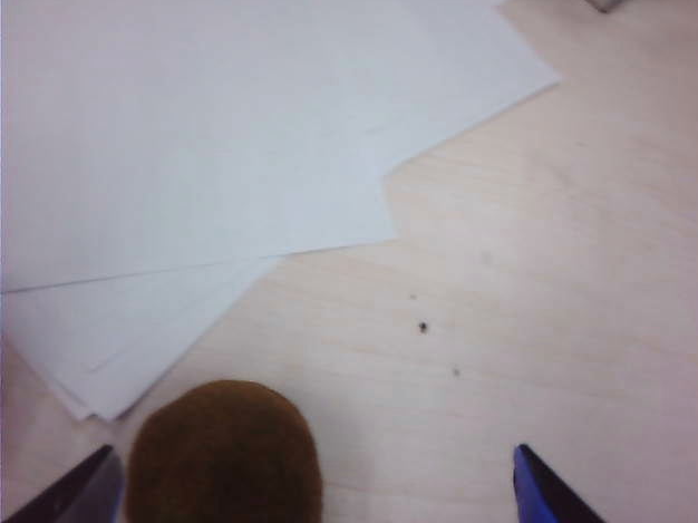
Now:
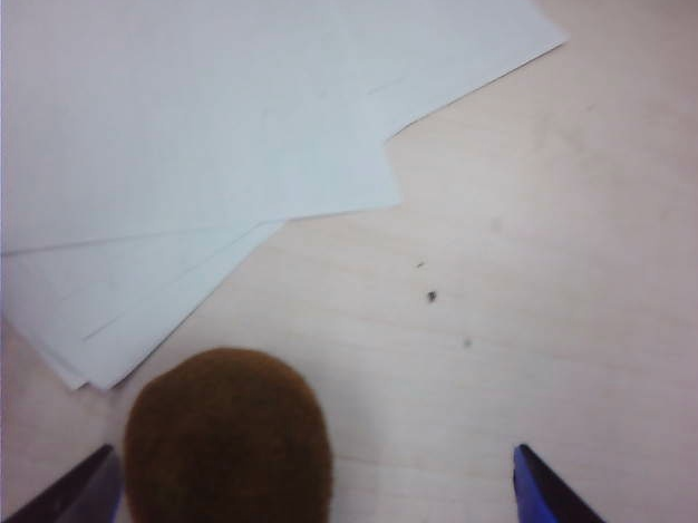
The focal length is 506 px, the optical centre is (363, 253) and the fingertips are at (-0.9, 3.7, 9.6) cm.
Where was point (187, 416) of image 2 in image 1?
[187, 446]
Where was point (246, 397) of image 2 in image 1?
[243, 427]
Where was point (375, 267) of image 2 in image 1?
[369, 299]
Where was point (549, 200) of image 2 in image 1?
[539, 233]
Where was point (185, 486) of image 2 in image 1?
[184, 512]
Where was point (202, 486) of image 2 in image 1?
[200, 512]
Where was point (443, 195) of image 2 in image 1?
[435, 230]
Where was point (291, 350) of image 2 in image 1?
[287, 382]
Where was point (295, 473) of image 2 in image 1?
[286, 499]
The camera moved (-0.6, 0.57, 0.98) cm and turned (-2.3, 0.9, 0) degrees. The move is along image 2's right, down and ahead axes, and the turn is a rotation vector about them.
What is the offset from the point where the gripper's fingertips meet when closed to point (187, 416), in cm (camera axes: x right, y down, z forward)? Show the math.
Match in image 1: (187, 446)
Lens distortion: small
With the camera's turn undone = (187, 446) rotated by (2.3, -0.9, 0) degrees = (181, 424)
Shift in y = 424 - 416 = 8 px, too small to triangulate
Estimated depth ≈ 13.5 cm
Right of the camera = (x - centre x) · depth / focal length = (187 - 363) · 13.5 / 506 = -4.7 cm
Down from the camera = (y - centre y) · depth / focal length = (416 - 253) · 13.5 / 506 = 4.3 cm
From the fingertips = (right, down, depth) - fingertips = (-4.7, 4.3, 13.5) - (-0.9, 3.7, 9.6) = (-3.8, 0.6, 3.9) cm
Between the fingers? no
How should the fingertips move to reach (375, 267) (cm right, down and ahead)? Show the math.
Match in image 1: (369, 299)
Lens distortion: small
With the camera's turn undone = (369, 299) rotated by (2.3, -0.9, 0) degrees = (361, 279)
Shift in x = 361 - 375 = -14 px
Pixels from centre = 361 - 363 = -2 px
Depth = (focal length · move right - pixels from centre · move ahead) / shift = (506 · (-0.6) - (-2) · 0.98) / (-14) = (-303.6 - (-1.96)) / (-14) = -301.64 / (-14) = 21.5 cm
Right of the camera = (x - centre x) · depth / focal length = (375 - 363) · 21.5 / 506 = 0.5 cm
Down from the camera = (y - centre y) · depth / focal length = (267 - 253) · 21.5 / 506 = 0.6 cm
From the fingertips = (right, down, depth) - fingertips = (0.5, 0.6, 21.5) - (-0.9, 3.7, 9.6) = (1.4, -3.1, 11.9) cm
Between the fingers? no
